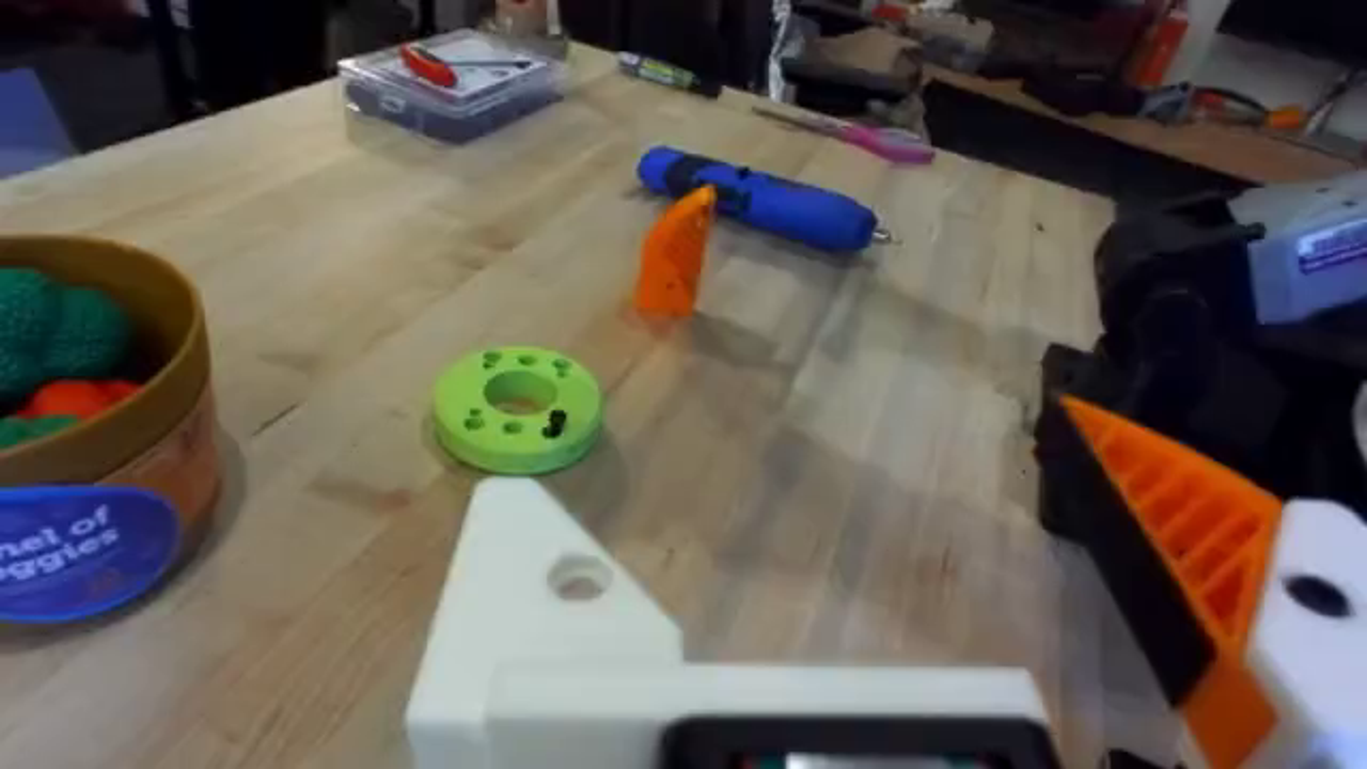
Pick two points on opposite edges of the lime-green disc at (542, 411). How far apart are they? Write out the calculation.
Physical size ≈ 8.4 cm
Edge pixels: (434, 411), (601, 411)
Size in the image = 601 − 434 = 167 px
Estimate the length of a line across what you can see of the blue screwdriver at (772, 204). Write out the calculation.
Physical size ≈ 22.8 cm
Edge pixels: (639, 168), (888, 237)
Size in the image = √((888 − 639)² + (237 − 168)²) = 258 px
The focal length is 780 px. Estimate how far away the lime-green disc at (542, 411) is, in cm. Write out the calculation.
Depth = focal length × physical size / size in the image = 780 × 8.4 / 167 = 39.2 cm
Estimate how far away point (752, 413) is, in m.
0.462
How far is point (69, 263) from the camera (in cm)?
31.8
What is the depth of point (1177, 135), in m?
1.600
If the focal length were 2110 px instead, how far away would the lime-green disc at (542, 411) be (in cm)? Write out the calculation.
Depth = focal length × physical size / size in the image = 2110 × 8.4 / 167 = 106.1 cm
